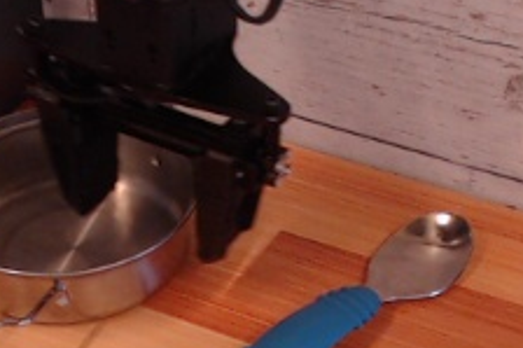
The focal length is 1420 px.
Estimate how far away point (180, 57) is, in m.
0.455
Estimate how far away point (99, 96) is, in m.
0.488
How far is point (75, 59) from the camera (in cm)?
47.3
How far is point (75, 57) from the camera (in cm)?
47.3
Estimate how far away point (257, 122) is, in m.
0.454
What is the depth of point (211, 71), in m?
0.469
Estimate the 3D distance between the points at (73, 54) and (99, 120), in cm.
2.7
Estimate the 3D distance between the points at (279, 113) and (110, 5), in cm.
6.2
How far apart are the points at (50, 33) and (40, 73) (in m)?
0.018
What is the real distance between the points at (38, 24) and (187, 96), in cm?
6.6
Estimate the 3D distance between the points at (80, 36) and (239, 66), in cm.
5.7
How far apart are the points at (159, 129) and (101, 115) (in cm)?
2.4
